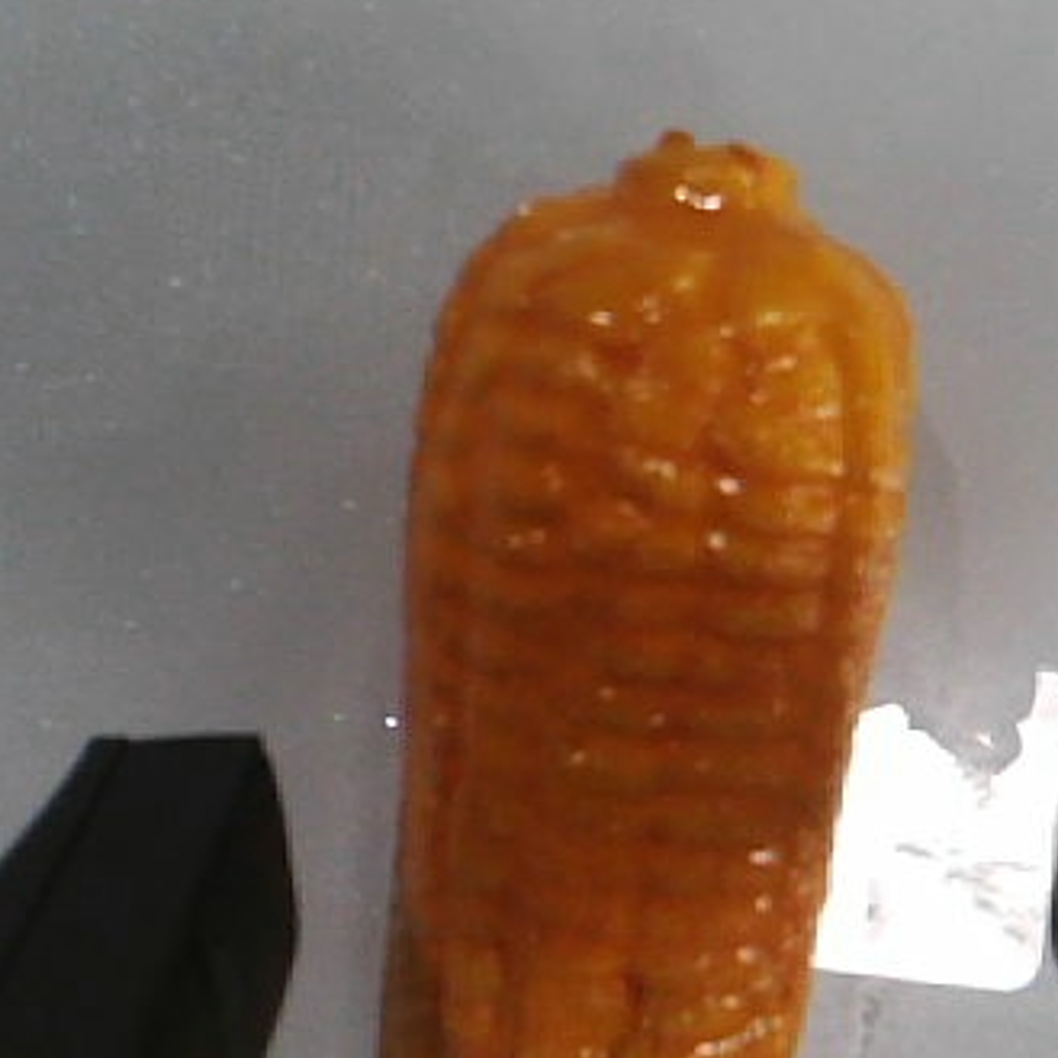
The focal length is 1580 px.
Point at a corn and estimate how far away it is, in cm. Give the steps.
Pixel: (667, 400)
Edges: (410, 674), (849, 714)
Span in pixels = sqrt((849 - 410)^2 + (714 - 674)^2) = 441 px
Real span ≈ 3.6 cm
Depth = focal length * real span / span in pixels = 1580 * 3.6 / 441 = 12.9 cm
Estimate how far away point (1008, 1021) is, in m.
0.176
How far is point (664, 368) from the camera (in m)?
0.123
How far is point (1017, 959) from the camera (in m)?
0.175
